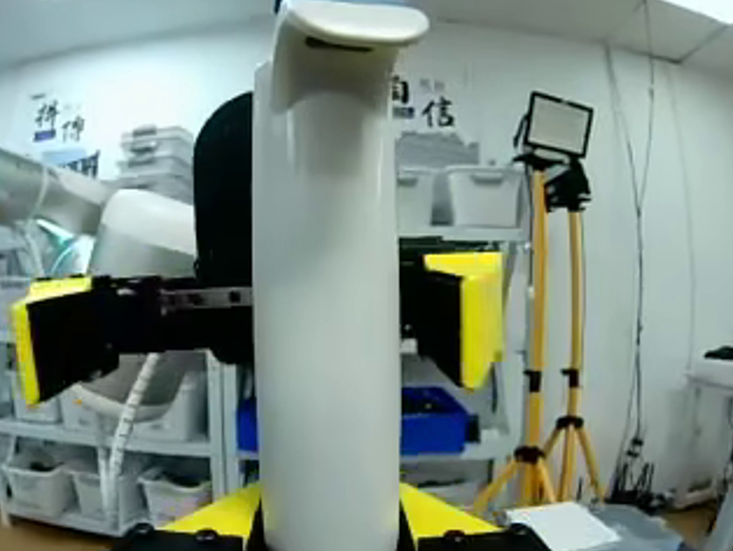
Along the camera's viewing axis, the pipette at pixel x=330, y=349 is 0.07 m out.
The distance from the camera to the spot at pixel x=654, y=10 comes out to 2.05 m.
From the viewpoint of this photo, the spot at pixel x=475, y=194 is 1.83 m away.
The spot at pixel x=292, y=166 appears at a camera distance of 0.07 m.
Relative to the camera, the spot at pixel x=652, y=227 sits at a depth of 2.41 m.
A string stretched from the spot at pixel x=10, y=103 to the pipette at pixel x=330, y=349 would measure 3.33 m.
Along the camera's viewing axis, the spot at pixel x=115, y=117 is 2.35 m out.
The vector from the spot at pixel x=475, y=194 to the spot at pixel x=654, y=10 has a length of 1.64 m.
